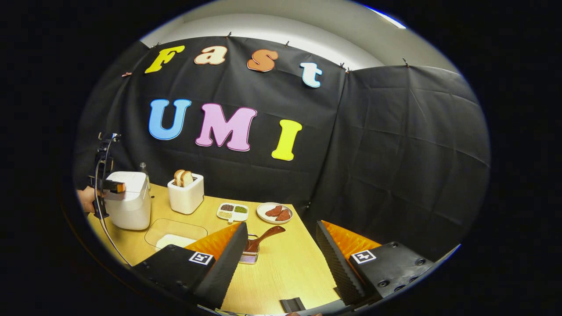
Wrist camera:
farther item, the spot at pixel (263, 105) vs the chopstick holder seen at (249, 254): The spot at pixel (263, 105).
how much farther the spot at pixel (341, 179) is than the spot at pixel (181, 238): 592 millimeters.
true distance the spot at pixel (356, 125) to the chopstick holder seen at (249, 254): 1066 millimeters.
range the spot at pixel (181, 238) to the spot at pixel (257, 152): 707 millimeters.
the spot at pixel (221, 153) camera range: 816 millimeters.
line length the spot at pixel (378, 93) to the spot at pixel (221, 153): 1217 millimeters.
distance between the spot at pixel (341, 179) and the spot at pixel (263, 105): 782 millimeters.
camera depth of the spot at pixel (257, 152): 886 millimeters.
